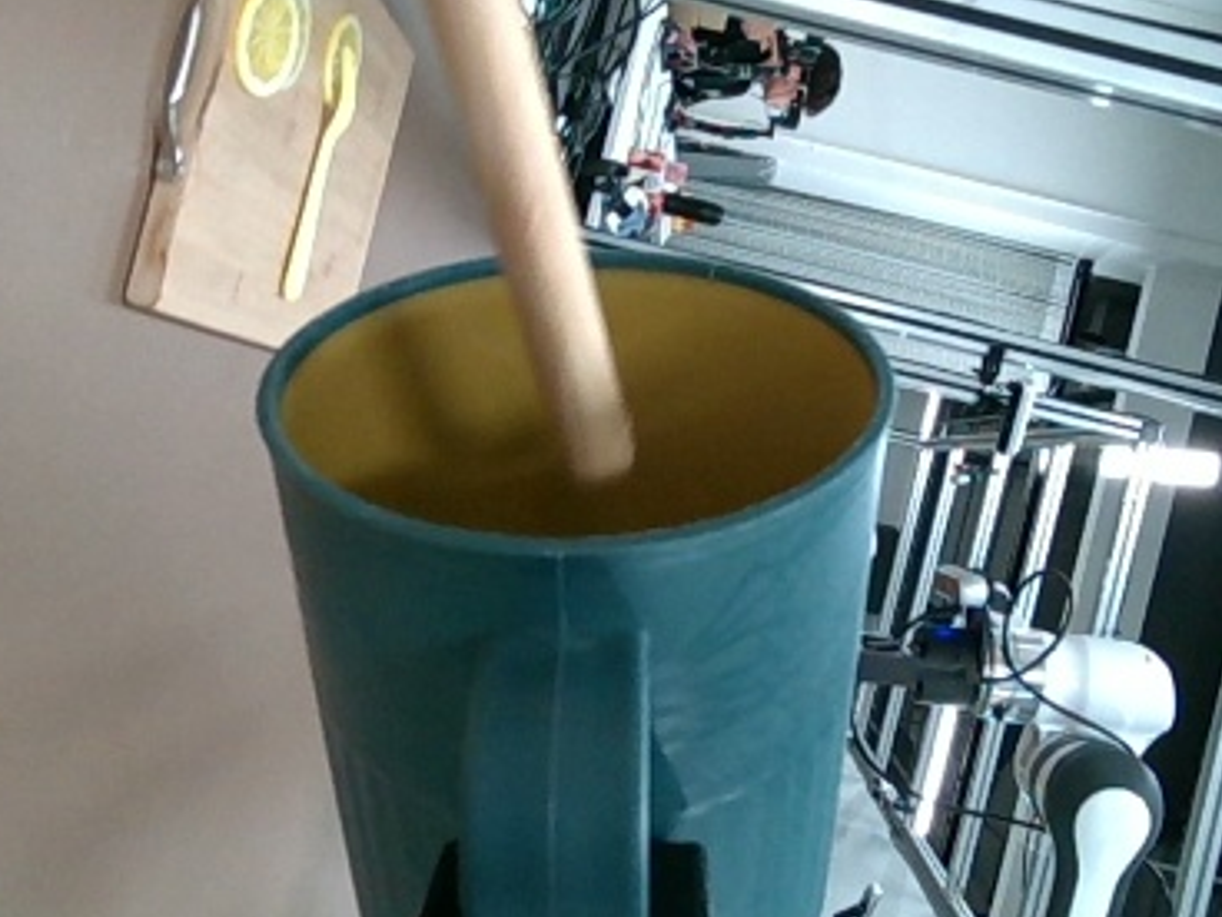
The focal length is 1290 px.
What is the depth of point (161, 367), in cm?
67.9
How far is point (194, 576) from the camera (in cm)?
80.5
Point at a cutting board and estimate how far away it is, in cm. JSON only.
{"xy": [217, 230], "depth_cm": 66.8}
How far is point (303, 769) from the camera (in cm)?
120.6
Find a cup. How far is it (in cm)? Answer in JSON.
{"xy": [569, 676], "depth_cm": 12.4}
